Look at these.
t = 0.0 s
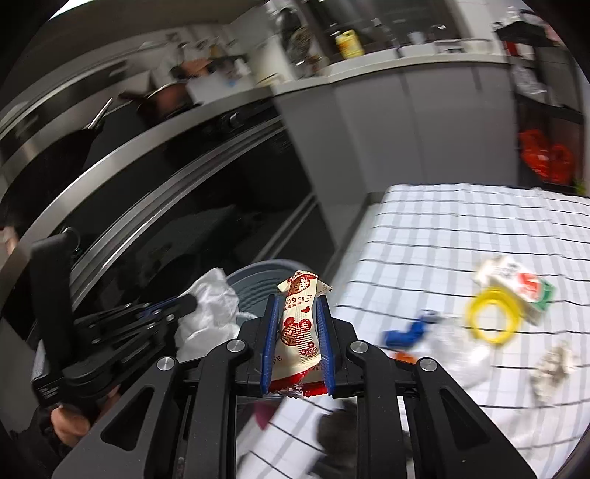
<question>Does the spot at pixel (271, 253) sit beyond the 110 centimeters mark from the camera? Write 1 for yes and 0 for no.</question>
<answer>0</answer>
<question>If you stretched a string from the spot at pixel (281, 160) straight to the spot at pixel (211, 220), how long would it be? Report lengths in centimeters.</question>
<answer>Approximately 30.9 centimeters.</answer>
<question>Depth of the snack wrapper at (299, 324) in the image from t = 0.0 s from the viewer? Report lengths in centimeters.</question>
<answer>Approximately 11.3 centimeters.</answer>
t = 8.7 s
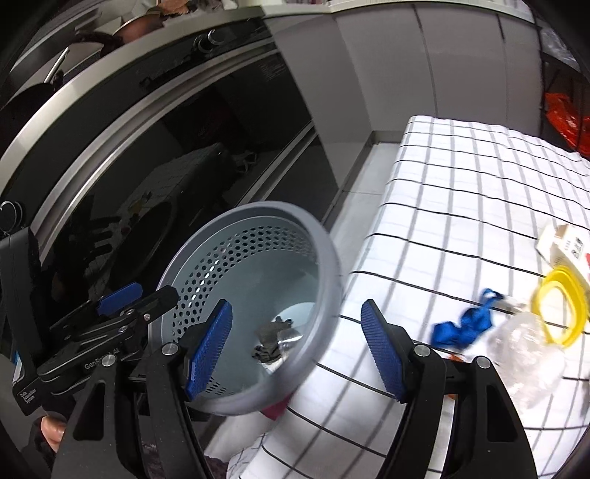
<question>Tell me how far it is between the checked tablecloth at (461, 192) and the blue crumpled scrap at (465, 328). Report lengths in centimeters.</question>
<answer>Approximately 17.2 centimeters.</answer>
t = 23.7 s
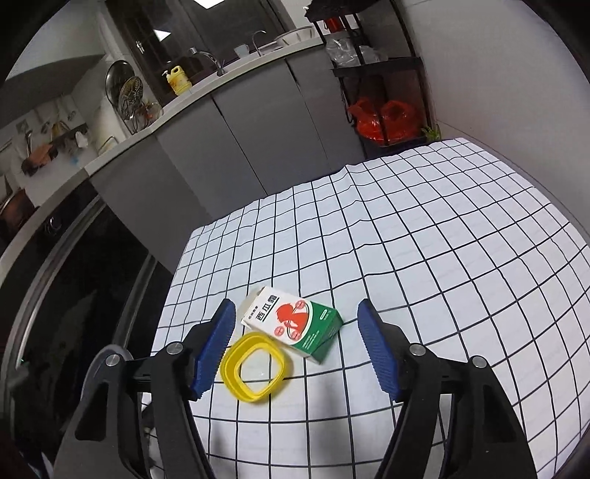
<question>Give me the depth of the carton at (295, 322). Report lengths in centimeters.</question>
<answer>Approximately 21.2 centimeters.</answer>
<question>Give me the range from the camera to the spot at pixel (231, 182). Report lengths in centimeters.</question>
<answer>Approximately 108.0 centimeters.</answer>
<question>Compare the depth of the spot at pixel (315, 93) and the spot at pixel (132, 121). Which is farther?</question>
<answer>The spot at pixel (132, 121).</answer>
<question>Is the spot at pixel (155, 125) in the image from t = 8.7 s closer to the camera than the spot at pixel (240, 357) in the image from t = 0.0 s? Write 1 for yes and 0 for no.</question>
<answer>0</answer>
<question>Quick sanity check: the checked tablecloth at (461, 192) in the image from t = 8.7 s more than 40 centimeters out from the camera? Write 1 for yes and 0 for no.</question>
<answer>0</answer>
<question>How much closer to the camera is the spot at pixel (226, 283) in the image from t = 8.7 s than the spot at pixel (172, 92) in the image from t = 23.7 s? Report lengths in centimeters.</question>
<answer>78.2 centimeters.</answer>
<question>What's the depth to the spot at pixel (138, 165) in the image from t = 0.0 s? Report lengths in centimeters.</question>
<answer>Approximately 33.1 centimeters.</answer>
